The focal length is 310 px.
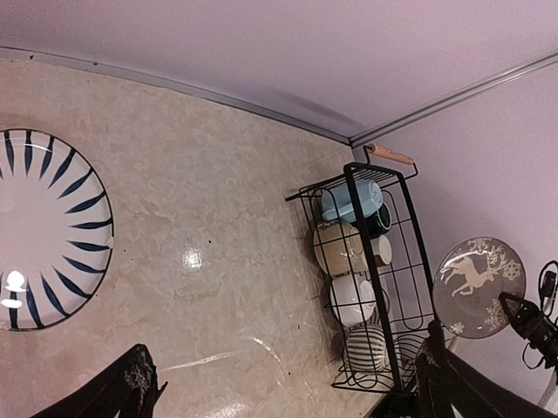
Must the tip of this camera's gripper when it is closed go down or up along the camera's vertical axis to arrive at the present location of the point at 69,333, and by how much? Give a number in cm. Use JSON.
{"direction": "down", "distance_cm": 8.0}

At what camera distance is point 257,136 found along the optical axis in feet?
1.935

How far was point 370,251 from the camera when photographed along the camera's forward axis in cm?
46.6

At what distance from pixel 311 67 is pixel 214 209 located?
12.84 inches

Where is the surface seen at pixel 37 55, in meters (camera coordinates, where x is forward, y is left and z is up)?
(0.294, 0.333, 0.213)

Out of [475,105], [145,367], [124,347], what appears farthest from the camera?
[475,105]

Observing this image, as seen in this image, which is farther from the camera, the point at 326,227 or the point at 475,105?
the point at 475,105

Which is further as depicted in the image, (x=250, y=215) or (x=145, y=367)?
(x=250, y=215)

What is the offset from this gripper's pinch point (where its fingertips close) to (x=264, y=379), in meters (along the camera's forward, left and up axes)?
(0.331, 0.025, -0.211)

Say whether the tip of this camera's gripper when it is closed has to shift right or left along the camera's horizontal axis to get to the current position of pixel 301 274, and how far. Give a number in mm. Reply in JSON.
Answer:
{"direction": "right", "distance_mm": 38}

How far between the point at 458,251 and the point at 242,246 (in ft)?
1.382

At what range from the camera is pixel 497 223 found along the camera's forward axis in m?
0.701

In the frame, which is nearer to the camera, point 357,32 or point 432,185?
point 357,32

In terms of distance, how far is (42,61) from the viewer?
295 millimetres

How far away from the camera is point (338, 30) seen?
44.8 centimetres

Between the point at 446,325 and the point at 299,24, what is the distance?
0.623m

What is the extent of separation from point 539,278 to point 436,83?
0.570m

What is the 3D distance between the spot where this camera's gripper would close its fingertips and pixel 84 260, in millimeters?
262

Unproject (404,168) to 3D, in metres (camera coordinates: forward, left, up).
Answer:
(0.746, -0.320, 0.106)

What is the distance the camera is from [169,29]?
36.7 cm

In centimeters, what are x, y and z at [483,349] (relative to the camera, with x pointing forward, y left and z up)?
(69.8, -59.4, -40.9)

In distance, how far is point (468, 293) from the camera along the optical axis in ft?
1.761

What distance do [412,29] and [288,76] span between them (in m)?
0.259

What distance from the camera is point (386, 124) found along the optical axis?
2.926ft

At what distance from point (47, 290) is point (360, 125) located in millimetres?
855

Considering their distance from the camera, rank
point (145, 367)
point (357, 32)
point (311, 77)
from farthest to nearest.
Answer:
point (311, 77) > point (357, 32) > point (145, 367)

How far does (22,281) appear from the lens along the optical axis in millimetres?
211
